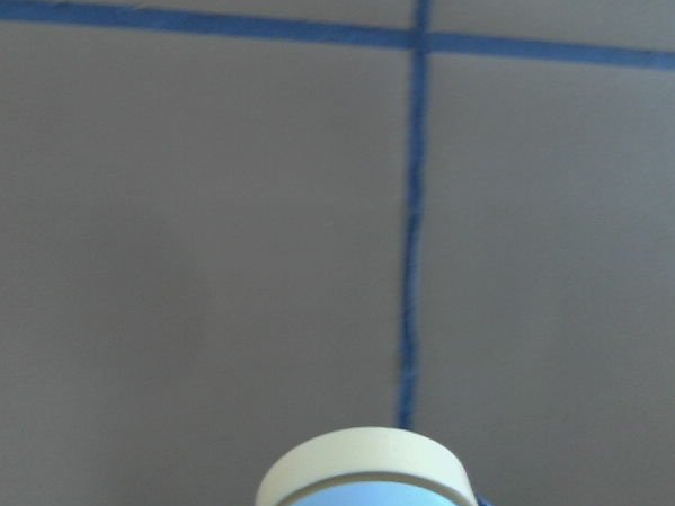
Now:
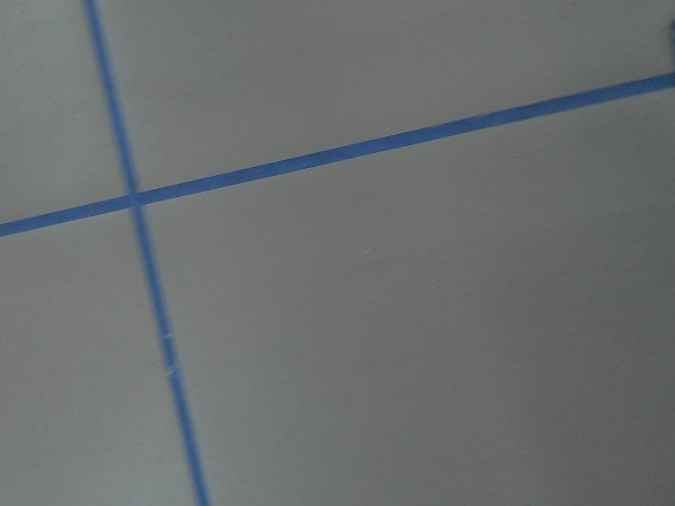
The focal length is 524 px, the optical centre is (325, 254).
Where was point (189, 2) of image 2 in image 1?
out of view
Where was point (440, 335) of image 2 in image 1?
[35, 329]
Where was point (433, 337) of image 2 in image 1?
[23, 331]
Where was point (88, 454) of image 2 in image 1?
out of view
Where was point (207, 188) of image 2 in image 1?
out of view
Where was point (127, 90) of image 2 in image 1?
out of view
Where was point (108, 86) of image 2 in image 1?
out of view
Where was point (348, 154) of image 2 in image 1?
out of view
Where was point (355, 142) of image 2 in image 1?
out of view
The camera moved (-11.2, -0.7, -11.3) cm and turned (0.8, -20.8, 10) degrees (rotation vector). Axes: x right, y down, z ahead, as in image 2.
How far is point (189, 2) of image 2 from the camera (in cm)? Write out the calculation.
Match in image 1: out of view, so can't triangulate
Depth by eye: about 39.1 cm
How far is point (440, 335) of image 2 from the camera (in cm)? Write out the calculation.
Match in image 1: (35, 329)
Lens distortion: small
Corrected for the turn = (35, 329) rotated by (-0.8, 20.8, -10) degrees = (264, 356)
Shift in x = 264 - 440 = -176 px
Pixels from centre = 264 - 325 = -61 px
Depth = (focal length * move right - pixels from centre * move ahead) / shift = (524 * (-11.2) - (-61) * (-11.3)) / (-176) = (-5868.8 - 689.3) / (-176) = -6558.1 / (-176) = 37.3 cm
